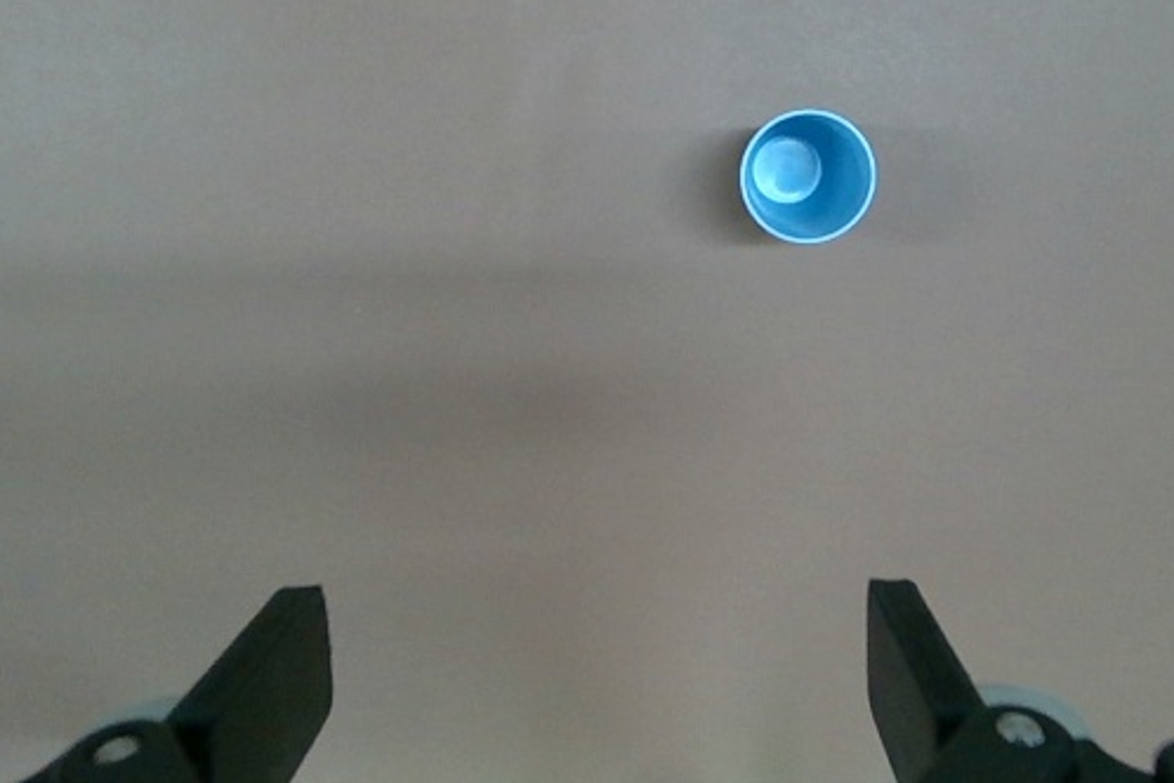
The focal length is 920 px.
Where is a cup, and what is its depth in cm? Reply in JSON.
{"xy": [807, 166], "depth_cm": 62.5}
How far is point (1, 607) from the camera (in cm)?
70.2
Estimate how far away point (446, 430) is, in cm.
67.1
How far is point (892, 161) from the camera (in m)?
0.633
